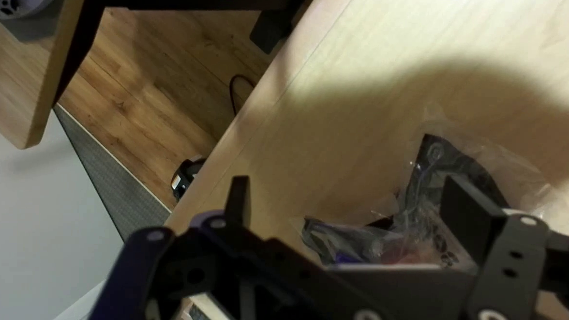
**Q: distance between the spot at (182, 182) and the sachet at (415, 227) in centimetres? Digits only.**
91.3

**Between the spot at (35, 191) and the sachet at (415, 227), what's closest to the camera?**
sachet at (415, 227)

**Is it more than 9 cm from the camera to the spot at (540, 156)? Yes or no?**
yes

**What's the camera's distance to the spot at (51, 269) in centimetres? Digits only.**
141.1

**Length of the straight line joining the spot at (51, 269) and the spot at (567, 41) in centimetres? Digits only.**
170.1

